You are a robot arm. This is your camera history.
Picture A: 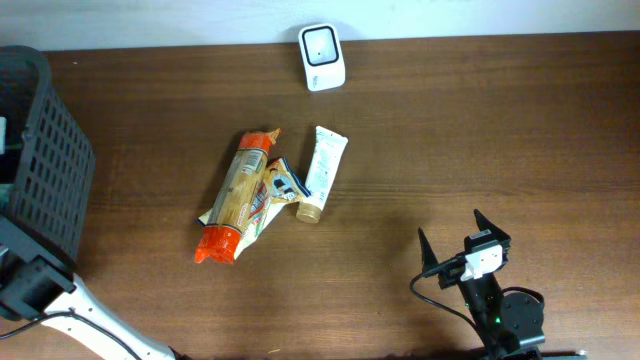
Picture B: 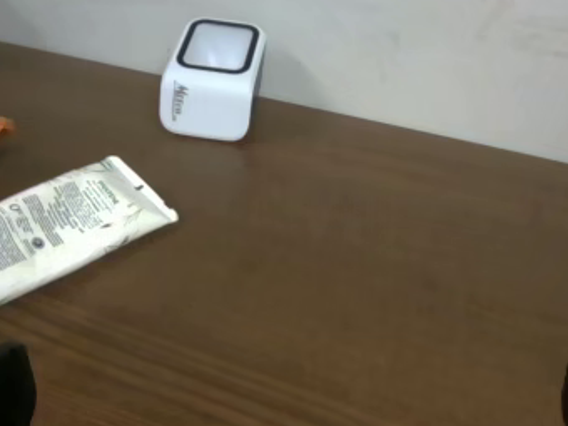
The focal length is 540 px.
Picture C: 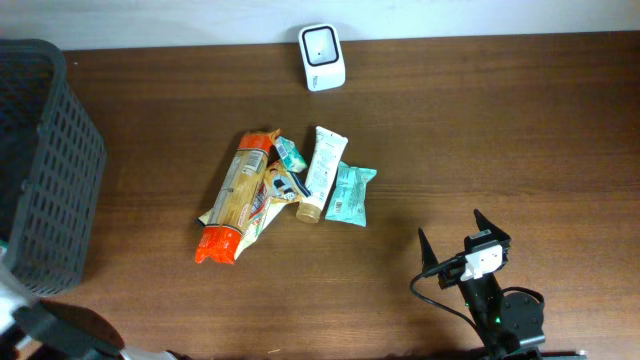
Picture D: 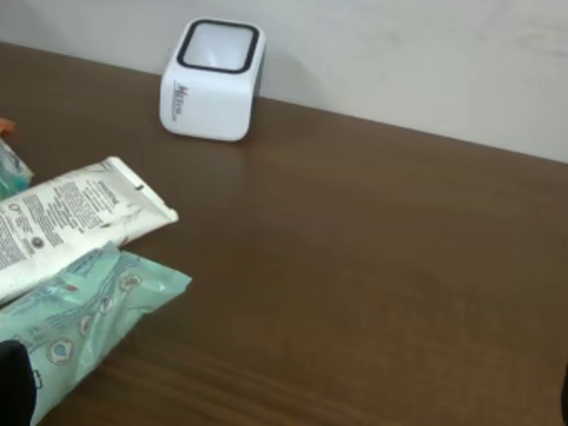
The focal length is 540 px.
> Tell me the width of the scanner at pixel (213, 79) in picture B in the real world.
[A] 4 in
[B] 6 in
A
